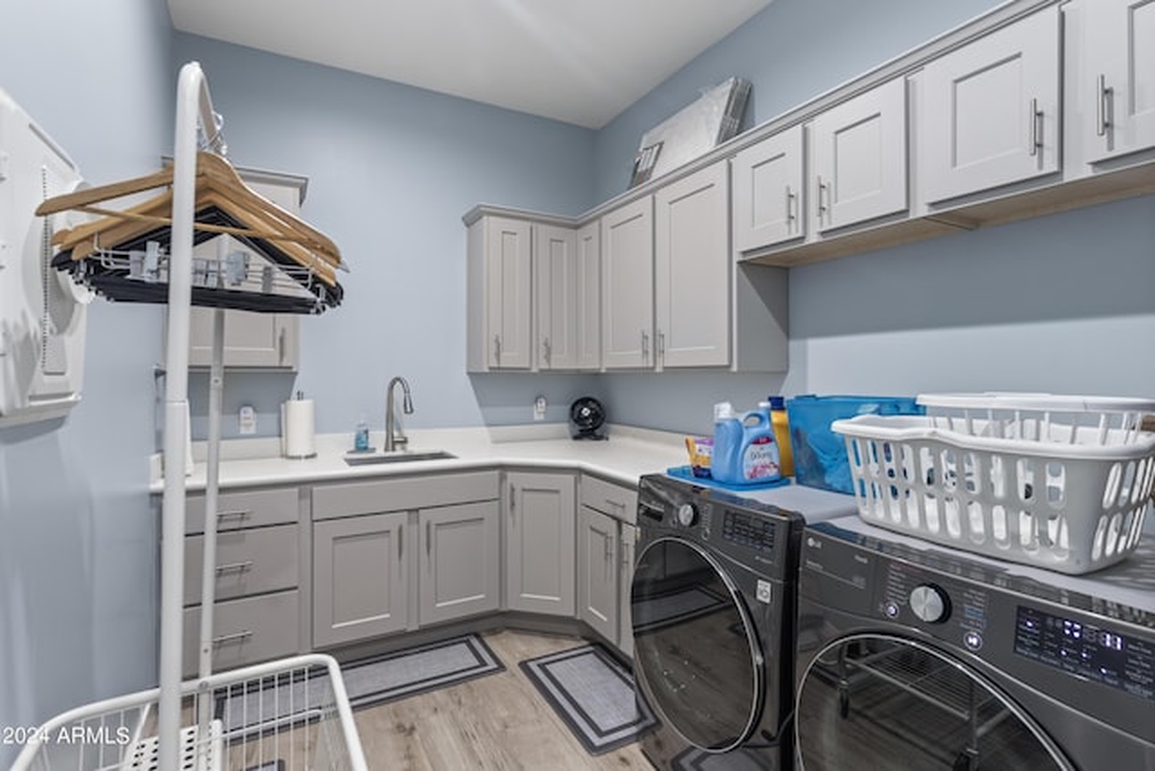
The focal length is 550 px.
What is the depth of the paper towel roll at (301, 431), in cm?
270.1
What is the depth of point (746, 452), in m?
1.79
